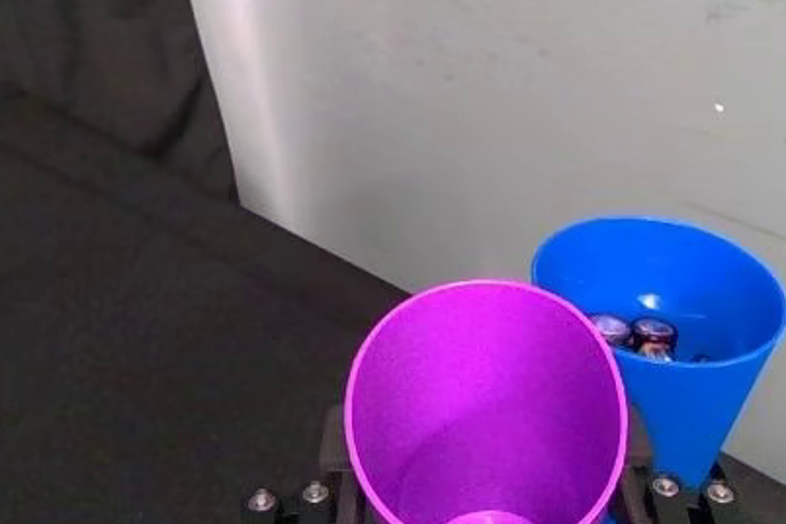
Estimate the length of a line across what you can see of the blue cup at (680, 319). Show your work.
Actual span ≈ 6.4 cm
Opposite edges: (614, 218), (740, 411)
Apparent span = √((740 - 614)² + (411 - 218)²) = 230 px
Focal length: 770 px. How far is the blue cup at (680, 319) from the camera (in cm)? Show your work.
Distance = focal length · actual span / apparent span = 770 · 6.4 / 230 = 21.4 cm
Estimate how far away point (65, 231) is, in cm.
52.0
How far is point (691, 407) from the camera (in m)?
0.178
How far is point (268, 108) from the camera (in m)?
0.985
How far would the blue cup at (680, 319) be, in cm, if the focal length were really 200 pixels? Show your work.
Distance = focal length · actual span / apparent span = 200 · 6.4 / 230 = 5.6 cm
